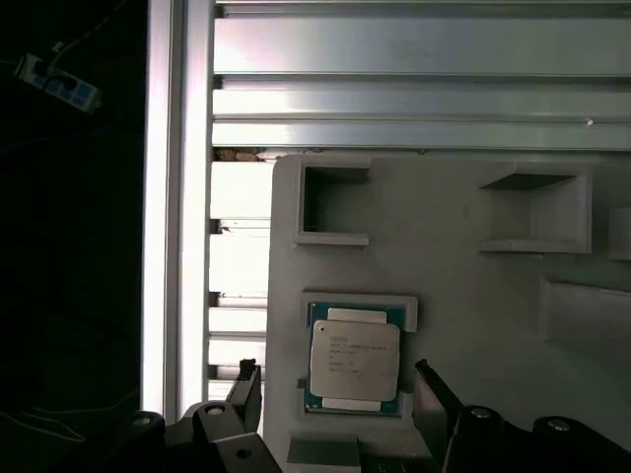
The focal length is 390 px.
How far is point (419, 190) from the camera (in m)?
0.204
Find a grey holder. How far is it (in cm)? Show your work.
Location: (542, 202)
Edges: (493, 207), (591, 209)
Apparent span = √((591 − 493)² + (209 − 207)²) = 98 px
Actual span ≈ 4.6 cm
Distance from the camera = focal length × actual span / apparent span = 390 × 4.6 / 98 = 18.3 cm
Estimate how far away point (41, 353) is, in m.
1.048
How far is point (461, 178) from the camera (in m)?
0.203
